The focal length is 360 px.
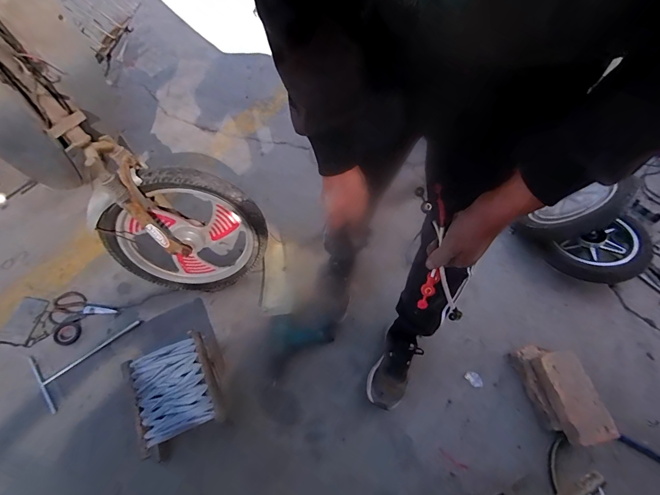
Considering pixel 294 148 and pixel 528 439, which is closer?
pixel 528 439

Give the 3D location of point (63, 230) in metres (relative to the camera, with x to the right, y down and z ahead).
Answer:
(-0.912, -0.057, 1.218)

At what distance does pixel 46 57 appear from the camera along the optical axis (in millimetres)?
684

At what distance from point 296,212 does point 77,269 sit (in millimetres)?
749

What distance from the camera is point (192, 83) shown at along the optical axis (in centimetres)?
160.5

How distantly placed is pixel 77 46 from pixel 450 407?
1.277 metres

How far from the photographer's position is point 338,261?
1.076 meters

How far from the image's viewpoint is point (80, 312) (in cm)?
110.1

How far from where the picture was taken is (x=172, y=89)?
5.211 ft

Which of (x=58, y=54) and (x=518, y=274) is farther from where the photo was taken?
(x=518, y=274)

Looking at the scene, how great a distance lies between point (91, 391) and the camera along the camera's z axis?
1.005 meters

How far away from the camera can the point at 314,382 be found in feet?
3.443

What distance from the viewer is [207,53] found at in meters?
1.675

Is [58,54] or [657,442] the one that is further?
[657,442]

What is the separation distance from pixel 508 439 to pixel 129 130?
5.496 feet

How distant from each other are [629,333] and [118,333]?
1591 mm

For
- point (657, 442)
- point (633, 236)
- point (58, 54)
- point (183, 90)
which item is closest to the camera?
point (58, 54)

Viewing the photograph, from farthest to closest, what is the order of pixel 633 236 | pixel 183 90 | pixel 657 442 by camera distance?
pixel 183 90 → pixel 633 236 → pixel 657 442

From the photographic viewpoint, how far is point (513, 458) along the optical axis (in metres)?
0.957

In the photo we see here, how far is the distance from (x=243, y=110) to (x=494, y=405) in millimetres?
1413

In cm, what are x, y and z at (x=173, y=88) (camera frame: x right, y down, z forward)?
(-69.6, -70.7, 158.8)

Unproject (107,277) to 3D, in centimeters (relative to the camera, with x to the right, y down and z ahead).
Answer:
(-73.3, 9.8, 117.6)

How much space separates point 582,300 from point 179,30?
6.810ft
